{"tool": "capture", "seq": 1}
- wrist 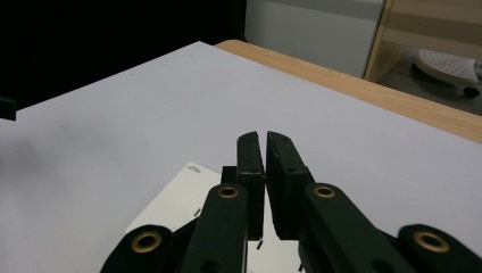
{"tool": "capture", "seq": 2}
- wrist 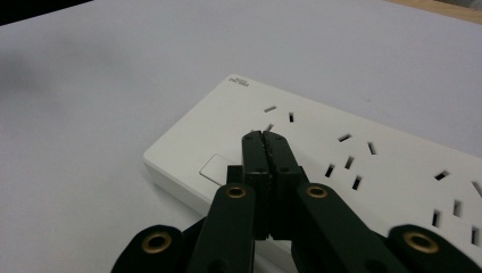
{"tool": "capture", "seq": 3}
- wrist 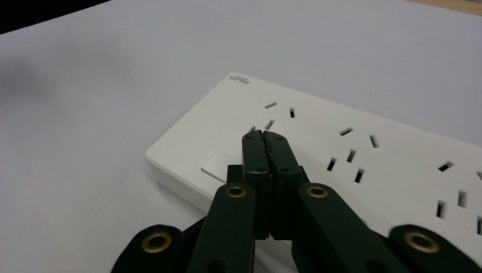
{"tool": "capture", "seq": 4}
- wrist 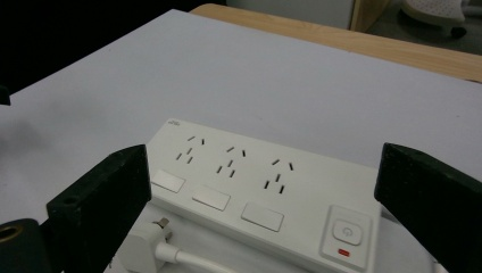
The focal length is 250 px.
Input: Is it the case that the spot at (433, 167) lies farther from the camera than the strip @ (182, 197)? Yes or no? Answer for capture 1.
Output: Yes
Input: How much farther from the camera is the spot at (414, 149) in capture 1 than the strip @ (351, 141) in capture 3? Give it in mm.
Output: 148
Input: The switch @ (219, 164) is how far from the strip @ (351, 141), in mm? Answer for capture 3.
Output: 67
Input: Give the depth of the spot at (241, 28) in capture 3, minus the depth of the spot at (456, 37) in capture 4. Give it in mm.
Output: -1080
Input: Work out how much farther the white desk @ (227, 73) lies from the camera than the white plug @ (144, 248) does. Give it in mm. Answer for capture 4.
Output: 183
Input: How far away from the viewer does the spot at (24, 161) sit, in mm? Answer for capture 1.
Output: 294
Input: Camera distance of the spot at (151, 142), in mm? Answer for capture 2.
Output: 166
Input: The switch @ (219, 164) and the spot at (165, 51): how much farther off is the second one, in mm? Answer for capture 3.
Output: 129
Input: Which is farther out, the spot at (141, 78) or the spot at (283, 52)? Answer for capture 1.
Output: spot at (283, 52)
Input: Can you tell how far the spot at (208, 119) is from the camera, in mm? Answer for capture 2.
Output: 143
